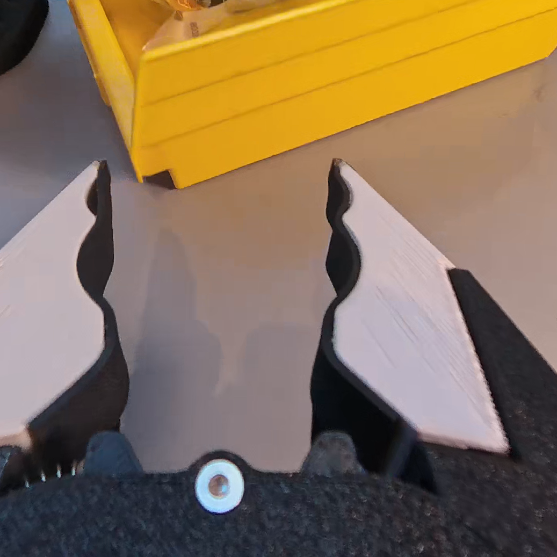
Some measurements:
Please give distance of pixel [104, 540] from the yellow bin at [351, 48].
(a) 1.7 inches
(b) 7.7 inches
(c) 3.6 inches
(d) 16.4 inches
(b) 7.7 inches
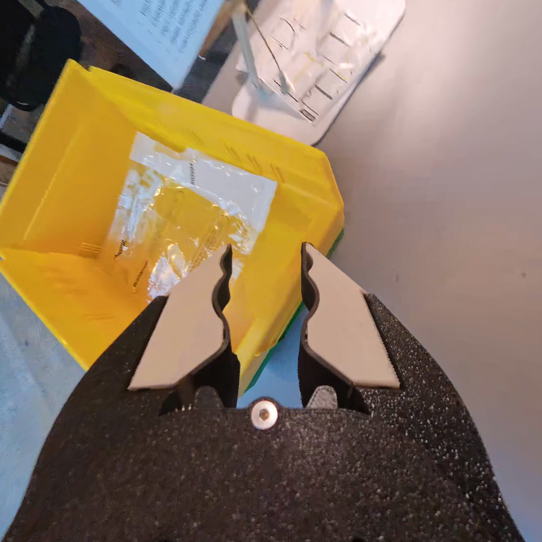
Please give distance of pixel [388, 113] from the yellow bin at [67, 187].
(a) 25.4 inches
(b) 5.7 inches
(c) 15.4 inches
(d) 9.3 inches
(c) 15.4 inches
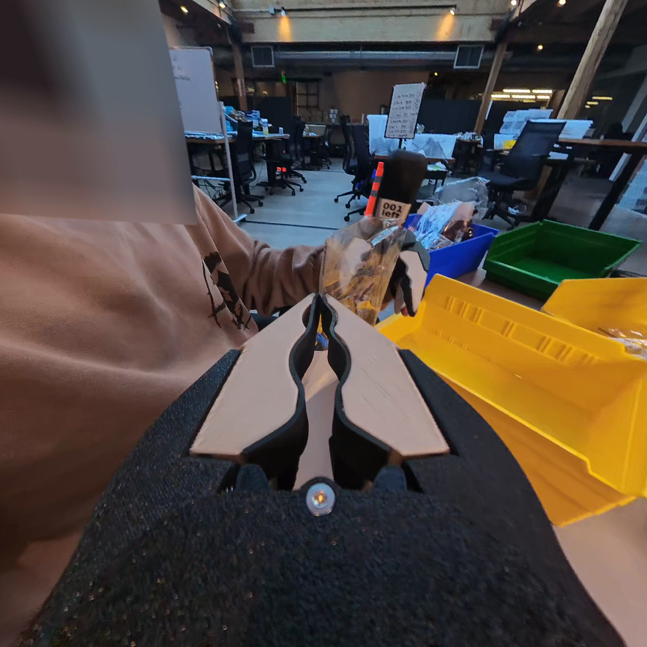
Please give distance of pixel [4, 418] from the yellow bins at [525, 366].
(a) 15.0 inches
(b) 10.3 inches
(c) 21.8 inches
(c) 21.8 inches
